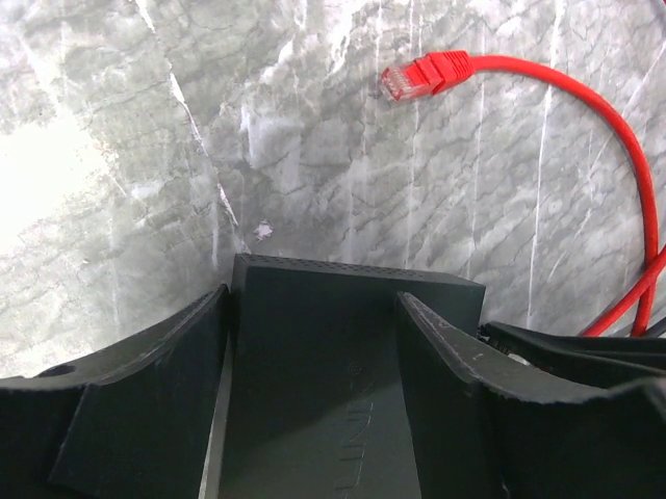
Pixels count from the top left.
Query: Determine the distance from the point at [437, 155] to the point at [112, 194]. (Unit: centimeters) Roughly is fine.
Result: 13 centimetres
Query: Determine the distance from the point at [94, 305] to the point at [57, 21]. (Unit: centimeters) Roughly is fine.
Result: 9 centimetres
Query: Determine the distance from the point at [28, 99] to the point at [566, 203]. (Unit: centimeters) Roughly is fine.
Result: 23 centimetres
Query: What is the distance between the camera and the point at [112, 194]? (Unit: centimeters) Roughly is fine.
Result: 13 centimetres
